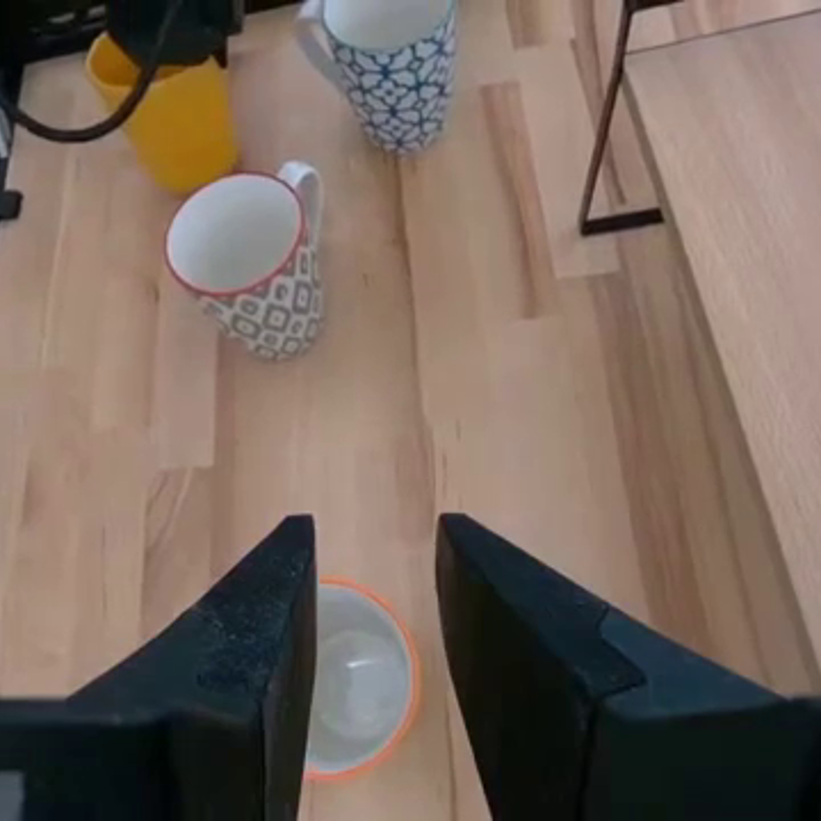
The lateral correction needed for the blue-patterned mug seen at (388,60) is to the right.
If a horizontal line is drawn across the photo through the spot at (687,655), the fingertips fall above it.
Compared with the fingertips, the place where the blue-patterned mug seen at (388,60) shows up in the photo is higher.
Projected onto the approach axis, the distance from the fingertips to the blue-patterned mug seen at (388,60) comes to 40.9 cm.
